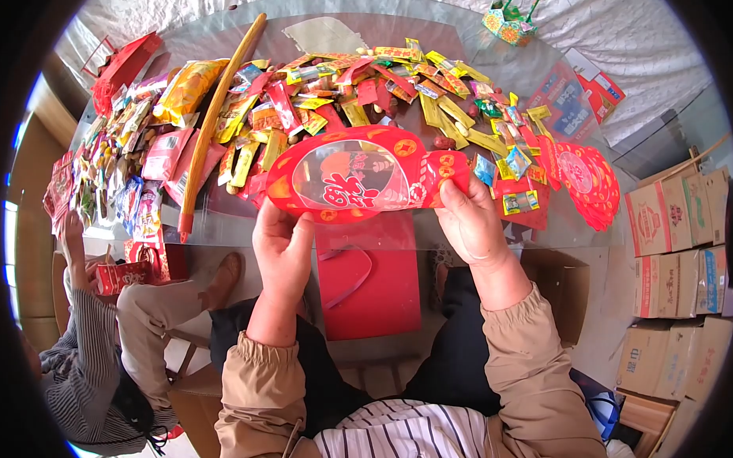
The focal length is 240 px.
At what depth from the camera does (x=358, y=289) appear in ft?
1.851

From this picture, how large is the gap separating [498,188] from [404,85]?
262 mm

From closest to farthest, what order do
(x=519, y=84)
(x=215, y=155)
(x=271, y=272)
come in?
1. (x=271, y=272)
2. (x=215, y=155)
3. (x=519, y=84)

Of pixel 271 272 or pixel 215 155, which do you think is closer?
pixel 271 272

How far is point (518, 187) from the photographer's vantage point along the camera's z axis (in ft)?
1.321

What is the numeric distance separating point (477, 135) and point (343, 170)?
11.94 inches

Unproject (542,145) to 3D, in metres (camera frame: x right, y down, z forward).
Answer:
(0.393, -0.191, 0.418)

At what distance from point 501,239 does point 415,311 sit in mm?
385

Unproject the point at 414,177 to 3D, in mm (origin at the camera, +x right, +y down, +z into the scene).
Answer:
(44, -47, 215)

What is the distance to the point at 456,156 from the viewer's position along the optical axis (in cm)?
21.1

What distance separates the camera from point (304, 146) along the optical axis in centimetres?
17.3

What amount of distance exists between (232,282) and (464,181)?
82.6cm

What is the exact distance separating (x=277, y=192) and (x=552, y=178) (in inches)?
20.88

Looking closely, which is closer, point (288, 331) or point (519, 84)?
point (288, 331)

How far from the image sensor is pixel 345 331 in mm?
556

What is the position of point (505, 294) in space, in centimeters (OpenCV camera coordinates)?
(16.4, 7.7, 24.7)

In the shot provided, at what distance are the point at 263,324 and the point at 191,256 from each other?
782 millimetres

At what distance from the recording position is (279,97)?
1.175 feet

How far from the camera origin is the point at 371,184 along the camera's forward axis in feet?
1.034

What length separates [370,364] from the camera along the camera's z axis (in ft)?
2.547

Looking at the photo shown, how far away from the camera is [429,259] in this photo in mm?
849

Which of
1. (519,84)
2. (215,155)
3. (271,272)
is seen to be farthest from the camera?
(519,84)
